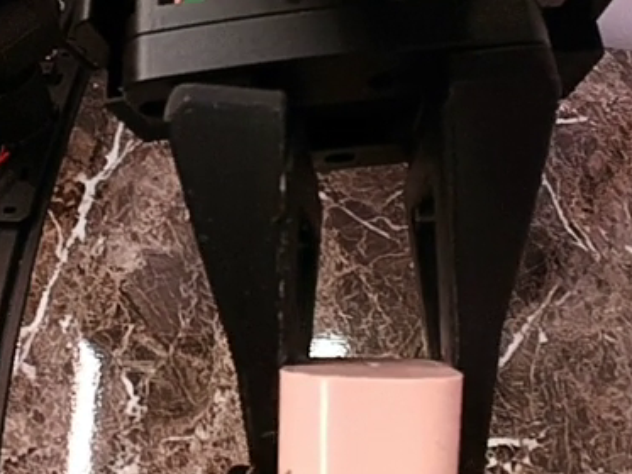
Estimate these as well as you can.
How far are the surface at x=288, y=229 and the surface at x=543, y=347 from each other in meters? Answer: 0.335
How far are the surface at x=73, y=158 and the surface at x=531, y=33 from each other in meters? Answer: 0.425
How far are the surface at x=310, y=427 and the surface at x=166, y=380 from each other in meters? Answer: 0.292
Distance of the surface at x=531, y=33 from the lens in meters? Answer: 0.080
From where this photo was taken, how far away is the surface at x=73, y=158 in meters? Answer: 0.438
